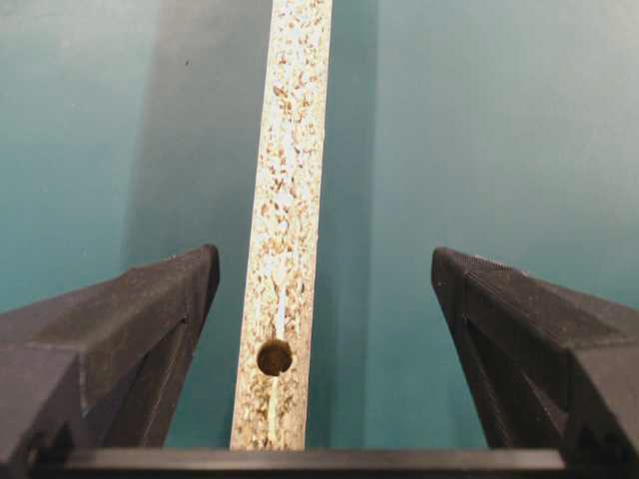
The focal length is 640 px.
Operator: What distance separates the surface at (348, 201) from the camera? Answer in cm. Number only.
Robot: 19.7
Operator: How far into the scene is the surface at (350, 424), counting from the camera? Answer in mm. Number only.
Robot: 177
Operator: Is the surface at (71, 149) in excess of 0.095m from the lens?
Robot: Yes.
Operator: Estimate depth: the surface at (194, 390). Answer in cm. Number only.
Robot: 17.7
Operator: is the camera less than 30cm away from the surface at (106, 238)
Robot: Yes.
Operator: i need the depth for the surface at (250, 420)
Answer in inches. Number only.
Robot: 5.1
